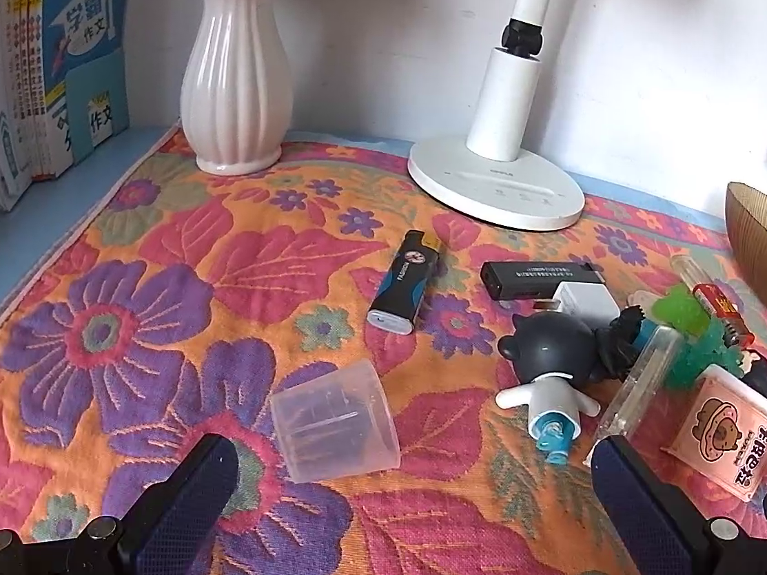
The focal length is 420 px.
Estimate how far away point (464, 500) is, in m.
0.145
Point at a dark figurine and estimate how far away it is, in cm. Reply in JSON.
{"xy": [555, 359], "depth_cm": 17.2}
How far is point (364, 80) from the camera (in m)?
0.391
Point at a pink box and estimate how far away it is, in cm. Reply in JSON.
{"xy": [730, 434], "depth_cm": 14.9}
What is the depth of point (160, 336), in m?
0.169
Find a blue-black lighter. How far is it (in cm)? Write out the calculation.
Location: (406, 283)
Opposite edges: (387, 273), (425, 292)
Apparent span = √((425 − 387)² + (292 − 273)²) = 42 px
True span ≈ 2.2 cm
Distance from the camera = focal length × true span / apparent span = 420 × 2.2 / 42 = 22.0 cm
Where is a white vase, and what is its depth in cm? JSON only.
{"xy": [234, 83], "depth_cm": 24.8}
